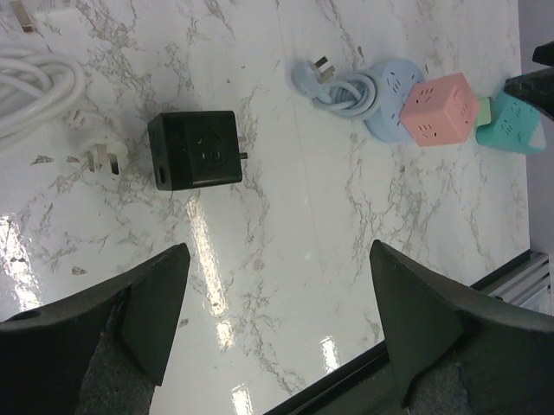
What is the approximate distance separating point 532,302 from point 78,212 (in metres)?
0.83

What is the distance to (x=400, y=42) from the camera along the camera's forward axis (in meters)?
0.45

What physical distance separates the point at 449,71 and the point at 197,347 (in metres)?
0.51

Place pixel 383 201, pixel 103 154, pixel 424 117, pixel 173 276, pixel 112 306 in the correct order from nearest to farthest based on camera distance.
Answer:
pixel 112 306
pixel 173 276
pixel 103 154
pixel 424 117
pixel 383 201

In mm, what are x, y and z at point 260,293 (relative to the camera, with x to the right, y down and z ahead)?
(-24, 91, 364)

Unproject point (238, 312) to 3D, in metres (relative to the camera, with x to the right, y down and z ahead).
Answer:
(-0.045, 0.108, 0.352)

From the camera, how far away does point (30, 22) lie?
0.781 feet

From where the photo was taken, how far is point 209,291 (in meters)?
0.33

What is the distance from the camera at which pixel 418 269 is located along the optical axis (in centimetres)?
10.9

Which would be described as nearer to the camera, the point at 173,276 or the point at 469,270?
the point at 173,276

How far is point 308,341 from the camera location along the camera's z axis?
402mm

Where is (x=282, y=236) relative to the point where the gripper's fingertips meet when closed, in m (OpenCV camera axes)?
(0.002, 0.012, 0.225)

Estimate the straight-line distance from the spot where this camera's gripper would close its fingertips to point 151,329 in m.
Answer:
0.06

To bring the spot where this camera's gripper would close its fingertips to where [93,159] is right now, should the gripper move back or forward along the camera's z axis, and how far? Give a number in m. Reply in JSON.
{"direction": "forward", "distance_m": 0.108}

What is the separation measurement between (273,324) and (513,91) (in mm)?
329

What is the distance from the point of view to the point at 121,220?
11.39 inches

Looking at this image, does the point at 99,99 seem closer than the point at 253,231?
Yes

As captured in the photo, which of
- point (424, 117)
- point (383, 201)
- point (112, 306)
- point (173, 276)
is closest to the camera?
point (112, 306)

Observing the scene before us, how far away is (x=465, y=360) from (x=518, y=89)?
316mm

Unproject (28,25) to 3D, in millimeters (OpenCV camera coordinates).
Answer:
(-178, -129, 236)

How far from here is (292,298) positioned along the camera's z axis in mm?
386

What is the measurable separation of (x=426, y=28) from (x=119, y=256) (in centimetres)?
49.2

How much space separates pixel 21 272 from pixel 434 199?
1.647ft

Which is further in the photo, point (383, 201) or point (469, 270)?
point (469, 270)

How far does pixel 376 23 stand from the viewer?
42.7cm

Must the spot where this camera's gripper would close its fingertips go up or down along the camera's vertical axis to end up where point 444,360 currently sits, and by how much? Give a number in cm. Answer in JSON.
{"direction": "down", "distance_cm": 1.8}

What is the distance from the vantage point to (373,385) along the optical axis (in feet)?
1.51
